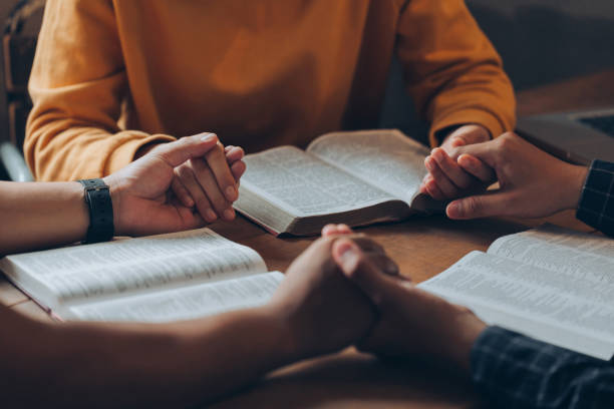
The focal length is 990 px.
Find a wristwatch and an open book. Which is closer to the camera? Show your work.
Wristwatch: pixel (98, 211), depth ≈ 93.8 cm
Open book: pixel (335, 182), depth ≈ 107.9 cm
Compare the depths: 93.8 < 107.9
Closer: wristwatch
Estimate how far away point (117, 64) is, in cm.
119.4
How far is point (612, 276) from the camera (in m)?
0.898
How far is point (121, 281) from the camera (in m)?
0.825
